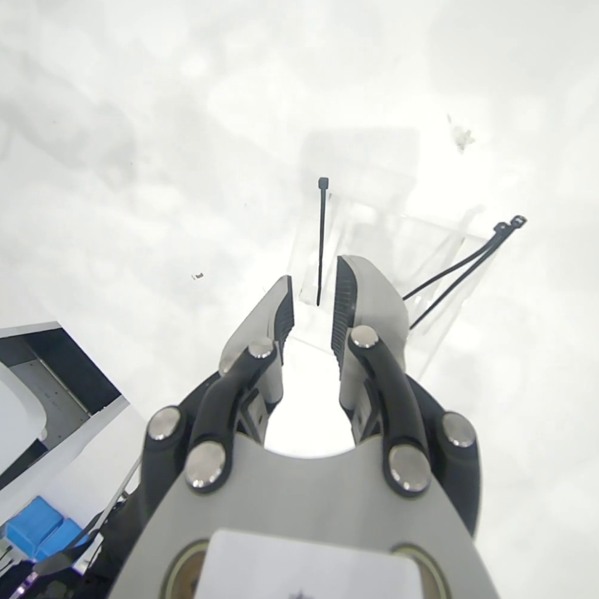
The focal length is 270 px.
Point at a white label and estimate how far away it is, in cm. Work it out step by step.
Location: (250, 572)
Edges: (202, 571), (418, 571)
Apparent size = 418 - 202 = 216 px
Real size ≈ 3.6 cm
Depth = focal length * real size / apparent size = 270 * 3.6 / 216 = 4.5 cm
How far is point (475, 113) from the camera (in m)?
0.136
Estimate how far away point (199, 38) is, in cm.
16.2
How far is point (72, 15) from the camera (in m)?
0.181
